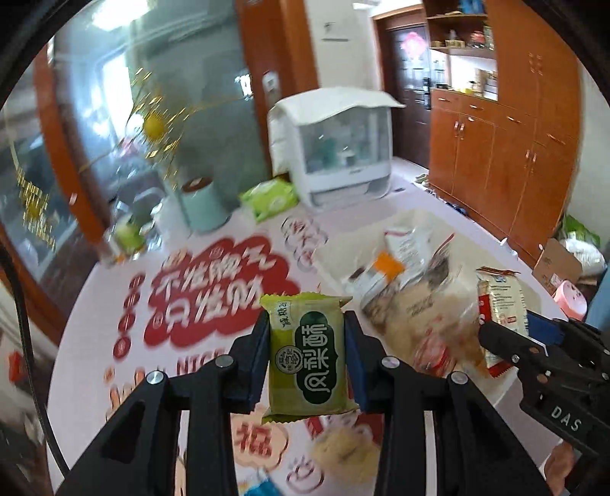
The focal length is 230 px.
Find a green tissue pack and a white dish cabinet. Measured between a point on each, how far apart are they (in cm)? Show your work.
Green tissue pack: at (271, 198), depth: about 59.0 cm
White dish cabinet: at (336, 153), depth: about 51.2 cm
Gap across the image: about 18.6 cm
Depth gap = 59.0 - 51.2 = 7.8 cm
Straight-line distance = sqrt(gap across the image^2 + depth gap^2) = sqrt(18.6^2 + 7.8^2) = 20.2 cm
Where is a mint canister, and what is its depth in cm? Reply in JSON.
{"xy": [202, 206], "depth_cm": 56.2}
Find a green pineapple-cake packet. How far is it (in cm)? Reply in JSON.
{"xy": [309, 359], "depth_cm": 10.1}
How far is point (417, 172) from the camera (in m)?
2.50
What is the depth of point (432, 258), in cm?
34.1
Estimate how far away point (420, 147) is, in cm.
249.8
